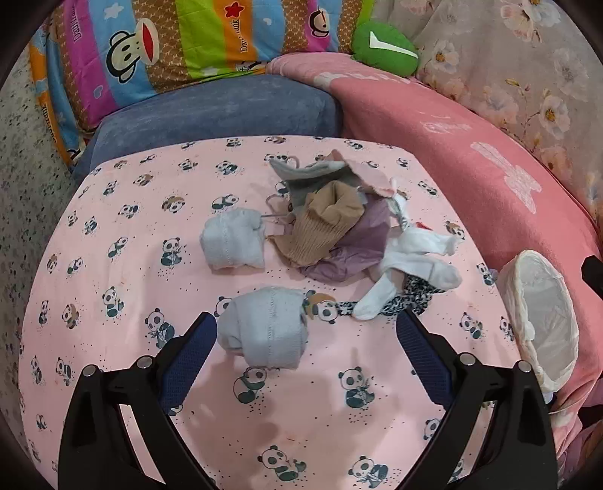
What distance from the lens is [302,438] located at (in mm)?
132

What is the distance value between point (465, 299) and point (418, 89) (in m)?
0.85

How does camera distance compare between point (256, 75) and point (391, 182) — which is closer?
point (391, 182)

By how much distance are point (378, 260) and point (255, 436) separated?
182 millimetres

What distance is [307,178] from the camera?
7.98 inches

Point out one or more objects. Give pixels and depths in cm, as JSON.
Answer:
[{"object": "blue cushion", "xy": [218, 109], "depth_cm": 46.9}, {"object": "tan ribbed sock", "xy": [324, 225], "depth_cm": 18.1}]

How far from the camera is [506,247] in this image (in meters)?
0.34

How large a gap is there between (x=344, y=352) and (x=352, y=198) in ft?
0.42

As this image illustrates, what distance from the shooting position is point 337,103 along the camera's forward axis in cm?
60.6

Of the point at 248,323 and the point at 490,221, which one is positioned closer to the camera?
the point at 248,323

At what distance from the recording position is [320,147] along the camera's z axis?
0.36 metres

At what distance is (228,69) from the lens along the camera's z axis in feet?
2.14

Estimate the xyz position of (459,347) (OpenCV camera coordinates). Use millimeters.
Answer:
(156, 102, 183)

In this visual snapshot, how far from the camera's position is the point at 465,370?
58mm

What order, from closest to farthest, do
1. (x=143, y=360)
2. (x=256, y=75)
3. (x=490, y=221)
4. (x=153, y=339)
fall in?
(x=143, y=360), (x=153, y=339), (x=490, y=221), (x=256, y=75)

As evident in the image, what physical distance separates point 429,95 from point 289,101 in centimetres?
56.5

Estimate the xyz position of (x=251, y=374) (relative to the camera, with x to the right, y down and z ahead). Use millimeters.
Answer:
(-44, 101, 159)

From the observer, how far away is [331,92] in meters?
0.59
